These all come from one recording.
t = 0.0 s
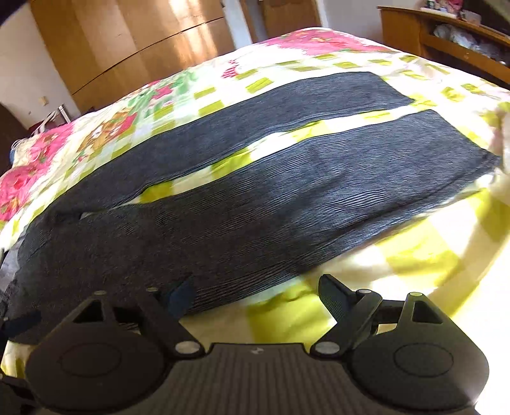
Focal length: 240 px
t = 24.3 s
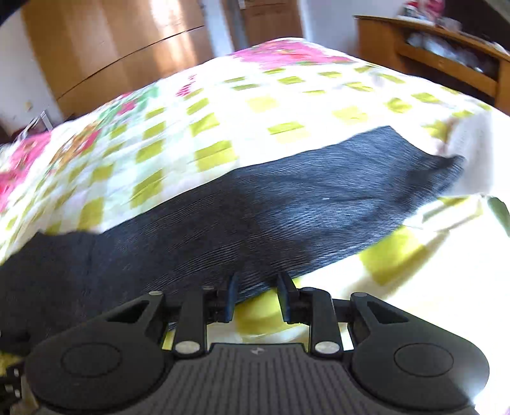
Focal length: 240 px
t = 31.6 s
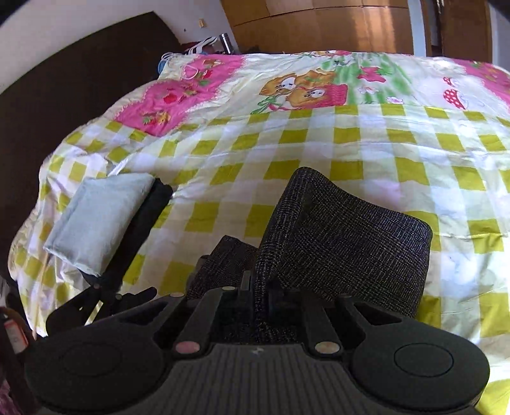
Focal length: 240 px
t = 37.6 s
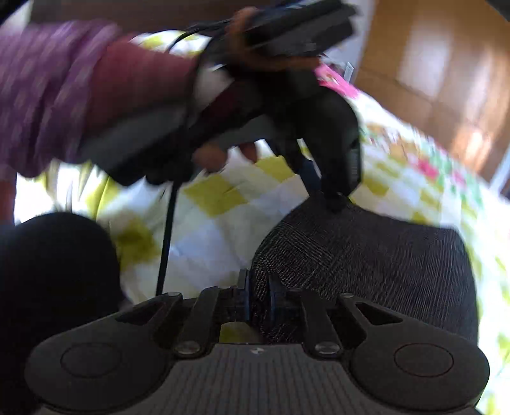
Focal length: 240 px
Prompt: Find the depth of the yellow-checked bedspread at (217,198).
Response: 251 millimetres

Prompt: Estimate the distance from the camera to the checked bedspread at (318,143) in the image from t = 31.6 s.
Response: 418 millimetres

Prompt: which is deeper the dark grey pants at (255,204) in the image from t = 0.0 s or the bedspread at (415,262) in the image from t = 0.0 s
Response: the dark grey pants

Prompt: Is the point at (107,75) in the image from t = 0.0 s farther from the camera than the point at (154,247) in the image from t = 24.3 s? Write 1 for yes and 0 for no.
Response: 1

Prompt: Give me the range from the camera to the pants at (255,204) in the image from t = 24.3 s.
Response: 239 millimetres

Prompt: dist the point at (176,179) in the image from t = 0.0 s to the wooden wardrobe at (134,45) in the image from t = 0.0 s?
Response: 2150 millimetres

